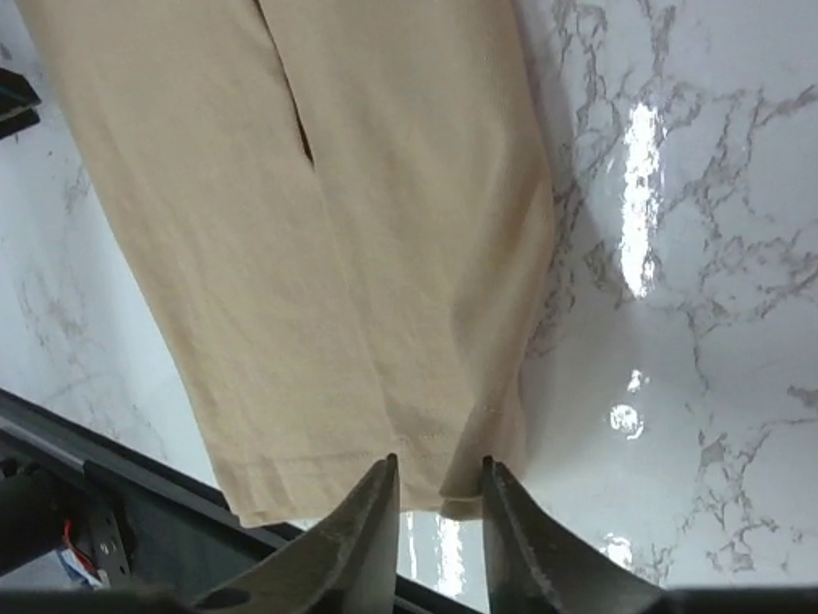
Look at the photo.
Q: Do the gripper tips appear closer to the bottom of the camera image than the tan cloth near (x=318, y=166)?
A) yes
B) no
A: A)
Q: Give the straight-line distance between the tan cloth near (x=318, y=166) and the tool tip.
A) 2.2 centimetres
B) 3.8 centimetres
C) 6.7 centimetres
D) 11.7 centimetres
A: D)
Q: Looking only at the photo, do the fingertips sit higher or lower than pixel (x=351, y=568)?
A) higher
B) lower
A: A)
